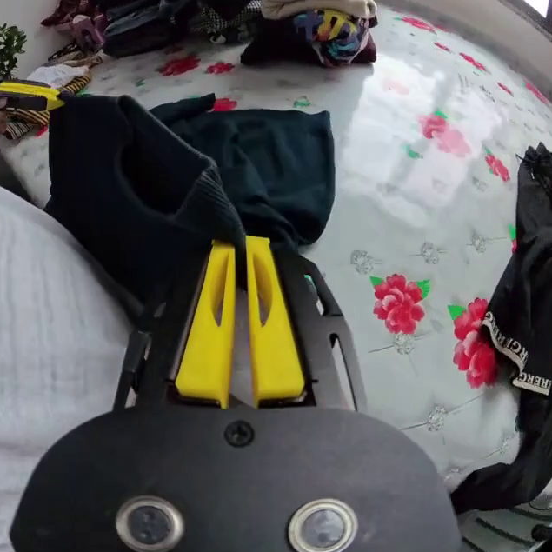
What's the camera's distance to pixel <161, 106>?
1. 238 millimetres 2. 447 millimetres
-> 2. 447 millimetres
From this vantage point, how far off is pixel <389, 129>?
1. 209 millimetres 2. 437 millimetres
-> 2. 437 millimetres
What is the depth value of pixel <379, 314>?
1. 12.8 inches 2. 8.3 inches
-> 1. 12.8 inches
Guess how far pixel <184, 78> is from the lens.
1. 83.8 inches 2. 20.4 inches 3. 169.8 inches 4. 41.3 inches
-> 2. 20.4 inches
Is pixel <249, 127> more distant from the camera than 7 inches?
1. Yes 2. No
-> 1. Yes
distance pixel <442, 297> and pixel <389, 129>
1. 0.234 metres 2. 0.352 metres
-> 2. 0.352 metres
